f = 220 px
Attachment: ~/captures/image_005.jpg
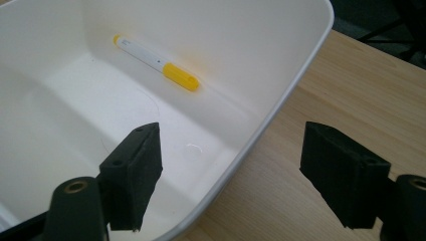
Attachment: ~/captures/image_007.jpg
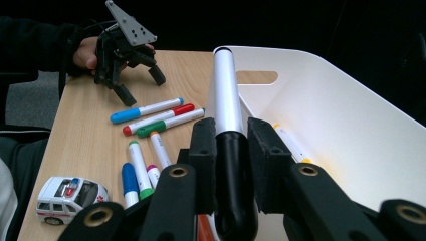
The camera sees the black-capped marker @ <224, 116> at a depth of 0.121 m.
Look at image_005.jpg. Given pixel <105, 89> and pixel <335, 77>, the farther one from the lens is pixel <335, 77>.
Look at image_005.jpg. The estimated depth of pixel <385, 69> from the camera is 0.313 m.
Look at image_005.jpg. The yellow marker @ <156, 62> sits 0.274 m from the camera.
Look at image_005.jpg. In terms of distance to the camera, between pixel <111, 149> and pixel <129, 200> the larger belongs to pixel <111, 149>.
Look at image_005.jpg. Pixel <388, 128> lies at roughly 0.264 m from the camera.
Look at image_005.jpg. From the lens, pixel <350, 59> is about 0.318 m away.
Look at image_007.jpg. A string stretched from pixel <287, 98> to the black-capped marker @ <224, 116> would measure 0.298 m.
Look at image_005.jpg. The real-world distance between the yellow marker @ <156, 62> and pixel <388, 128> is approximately 0.296 m.
